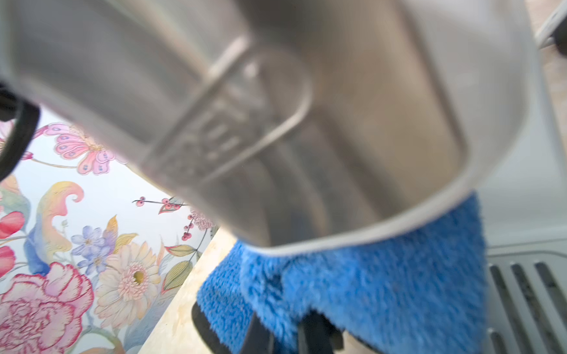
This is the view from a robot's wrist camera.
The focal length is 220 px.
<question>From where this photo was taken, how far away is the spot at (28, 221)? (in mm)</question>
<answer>Close to 364mm.</answer>
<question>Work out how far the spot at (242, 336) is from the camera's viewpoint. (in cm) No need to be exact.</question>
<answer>Somewhere near 8cm.</answer>
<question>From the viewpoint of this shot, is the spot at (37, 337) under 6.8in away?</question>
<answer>No</answer>
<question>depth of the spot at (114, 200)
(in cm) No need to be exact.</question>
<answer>Approximately 43cm.</answer>
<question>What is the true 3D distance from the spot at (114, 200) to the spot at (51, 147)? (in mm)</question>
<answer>Estimated: 130mm.</answer>
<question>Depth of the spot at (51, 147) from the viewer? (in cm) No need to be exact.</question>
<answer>It's about 38cm away.</answer>
